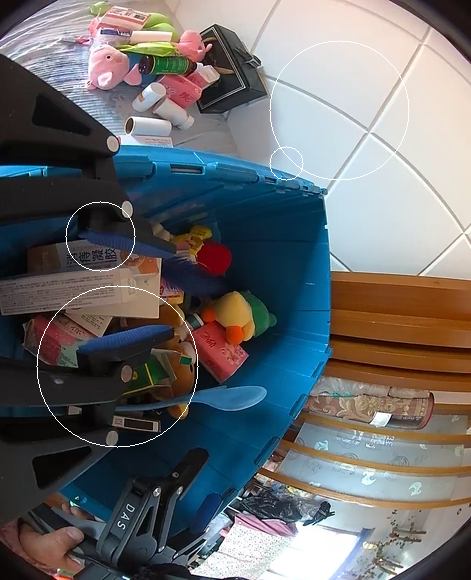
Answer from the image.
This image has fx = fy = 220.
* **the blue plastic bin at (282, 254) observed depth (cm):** 47.9
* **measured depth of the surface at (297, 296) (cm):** 49.8
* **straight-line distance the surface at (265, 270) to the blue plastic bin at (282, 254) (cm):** 6.0
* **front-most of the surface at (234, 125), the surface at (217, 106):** surface at (217, 106)
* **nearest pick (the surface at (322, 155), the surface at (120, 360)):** surface at (120, 360)
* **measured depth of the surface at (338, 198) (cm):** 57.2
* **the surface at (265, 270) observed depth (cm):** 51.8
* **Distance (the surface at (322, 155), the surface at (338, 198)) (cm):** 13.9
